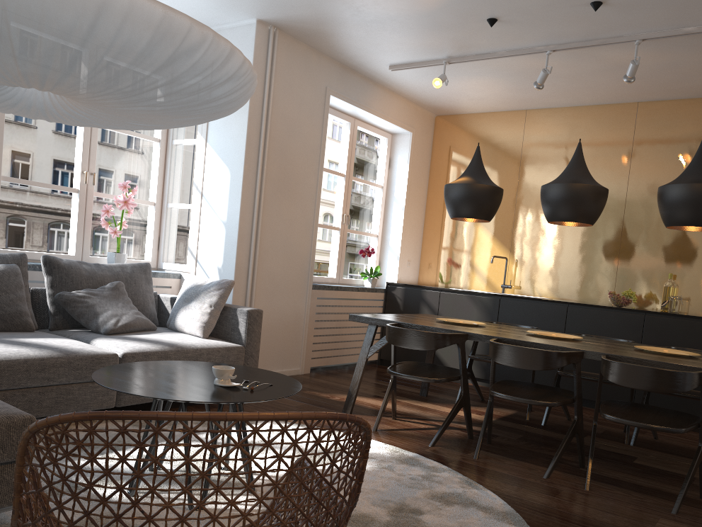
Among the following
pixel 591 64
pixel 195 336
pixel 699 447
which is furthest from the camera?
pixel 591 64

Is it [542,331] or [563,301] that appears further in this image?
[563,301]

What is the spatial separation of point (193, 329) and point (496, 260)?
360 cm

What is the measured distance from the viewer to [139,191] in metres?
51.6

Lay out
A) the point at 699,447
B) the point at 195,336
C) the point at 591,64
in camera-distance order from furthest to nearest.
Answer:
the point at 591,64, the point at 195,336, the point at 699,447

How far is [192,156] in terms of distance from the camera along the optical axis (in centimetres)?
5106

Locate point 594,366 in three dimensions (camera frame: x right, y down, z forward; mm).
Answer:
(2078, 880, 5289)

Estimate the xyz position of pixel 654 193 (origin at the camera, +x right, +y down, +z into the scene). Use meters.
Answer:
(2.78, -0.63, 5.78)

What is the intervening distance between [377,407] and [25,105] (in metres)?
3.06

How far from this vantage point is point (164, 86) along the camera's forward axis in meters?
1.98

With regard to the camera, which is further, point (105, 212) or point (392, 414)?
point (105, 212)

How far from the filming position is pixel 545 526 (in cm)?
254

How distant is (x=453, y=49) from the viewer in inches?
200

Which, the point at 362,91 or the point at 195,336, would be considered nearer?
the point at 195,336

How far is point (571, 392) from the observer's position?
3.55m

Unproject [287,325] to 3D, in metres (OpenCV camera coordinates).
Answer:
(-0.55, 0.54, 5.40)

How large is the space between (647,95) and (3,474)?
5.74 m

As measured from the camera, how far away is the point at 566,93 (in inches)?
232

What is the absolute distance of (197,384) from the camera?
247 cm

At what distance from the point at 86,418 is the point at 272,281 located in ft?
13.7

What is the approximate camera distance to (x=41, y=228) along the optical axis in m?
48.6

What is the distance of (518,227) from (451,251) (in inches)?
31.4

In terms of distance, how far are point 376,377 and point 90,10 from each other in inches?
182
